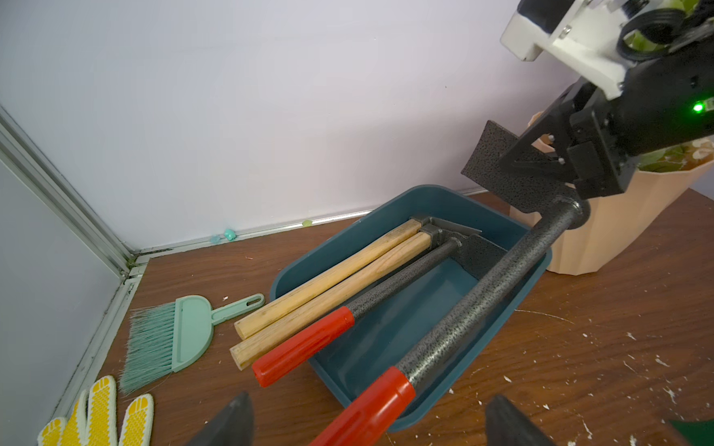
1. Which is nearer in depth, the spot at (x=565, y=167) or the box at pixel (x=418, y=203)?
spot at (x=565, y=167)
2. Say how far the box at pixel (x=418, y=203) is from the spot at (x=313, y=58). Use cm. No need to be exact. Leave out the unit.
28
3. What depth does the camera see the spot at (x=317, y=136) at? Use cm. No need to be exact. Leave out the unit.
50
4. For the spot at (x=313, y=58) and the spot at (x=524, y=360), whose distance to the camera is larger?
spot at (x=313, y=58)
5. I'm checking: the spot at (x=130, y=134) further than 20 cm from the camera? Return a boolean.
True
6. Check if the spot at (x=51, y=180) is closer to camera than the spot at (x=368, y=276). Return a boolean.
False
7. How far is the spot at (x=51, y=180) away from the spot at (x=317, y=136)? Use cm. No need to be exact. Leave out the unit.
41
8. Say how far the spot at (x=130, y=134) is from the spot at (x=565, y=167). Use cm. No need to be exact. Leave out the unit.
57
